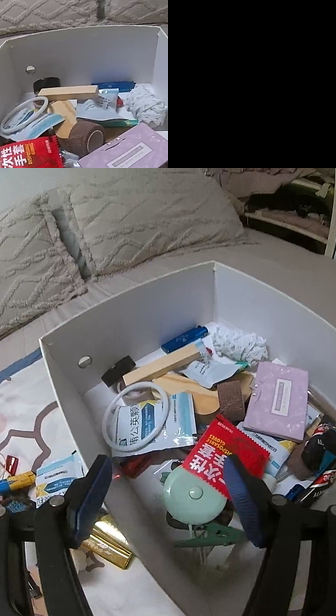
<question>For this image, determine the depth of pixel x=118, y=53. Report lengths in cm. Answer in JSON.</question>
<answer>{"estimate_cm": 32.1}</answer>
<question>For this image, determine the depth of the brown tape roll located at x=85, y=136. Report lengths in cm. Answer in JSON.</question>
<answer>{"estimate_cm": 20.4}</answer>
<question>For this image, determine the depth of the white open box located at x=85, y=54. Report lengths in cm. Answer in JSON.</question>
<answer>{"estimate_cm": 32.7}</answer>
